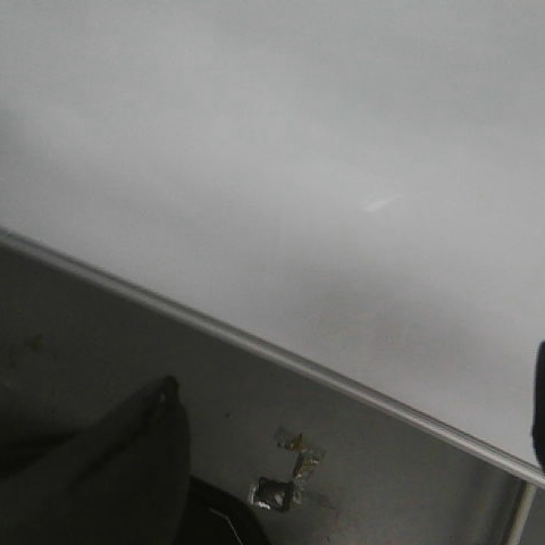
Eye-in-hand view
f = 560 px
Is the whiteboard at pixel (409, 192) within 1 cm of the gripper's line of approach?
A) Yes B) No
B) No
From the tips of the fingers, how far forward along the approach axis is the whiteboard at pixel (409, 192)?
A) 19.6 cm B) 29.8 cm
A) 19.6 cm
